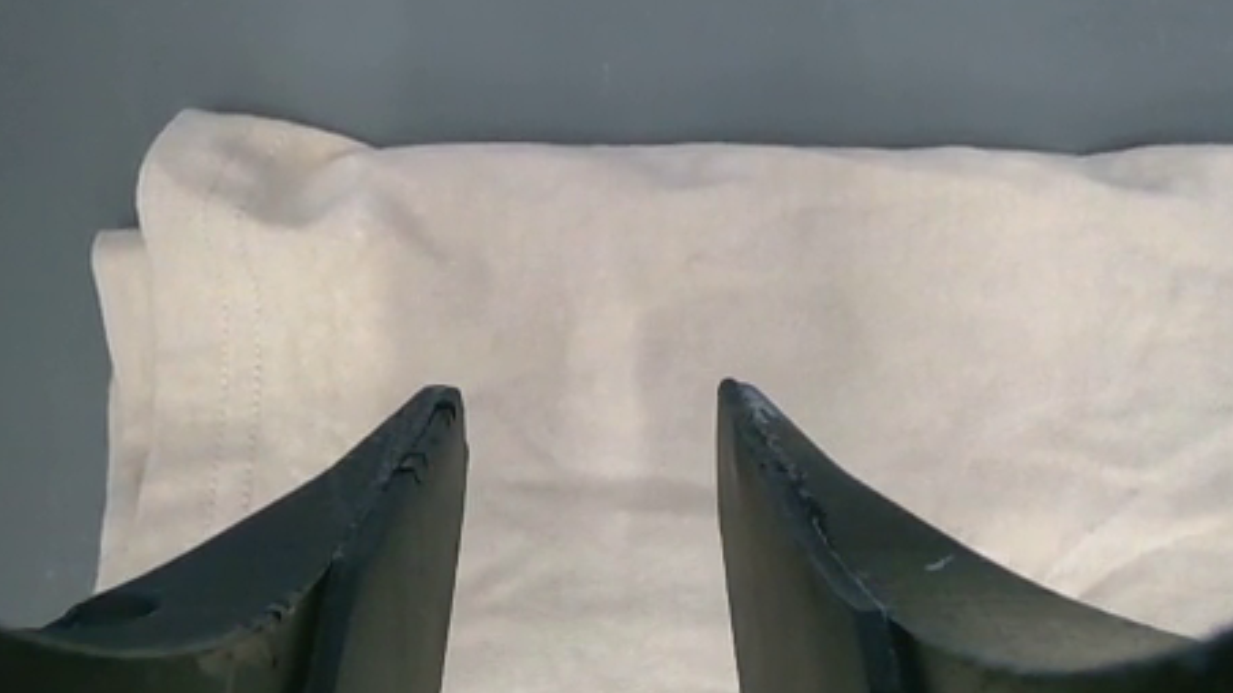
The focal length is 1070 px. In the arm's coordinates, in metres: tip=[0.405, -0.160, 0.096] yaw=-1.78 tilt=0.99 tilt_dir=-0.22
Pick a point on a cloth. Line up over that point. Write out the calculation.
Cloth: pixel (1138, 369)
Spot straight below the gripper: (586, 410)
Offset right in the picture ≈ 0.113 m
Offset up in the picture ≈ 0.008 m
Picture right, in the arm's axes = (cos(yaw), sin(yaw)) = (cos(-1.78), sin(-1.78)) = (-0.208, -0.978)
Picture up, in the arm's axes = (-sin(yaw), cos(yaw)) = (0.978, -0.208)
Move = offset right × picture right + offset up × picture up = 0.113 × (-0.208, -0.978) + 0.008 × (0.978, -0.208) = (-0.016, -0.112) m
Target = tip + move = (0.405, -0.160) + (-0.016, -0.112) = (0.389, -0.272) m
Length of the move = √((-0.016)² + (-0.112)²) = 0.113 m
Already lined up (within 0.02 m)? 0.113 ≥ 0.02, so no
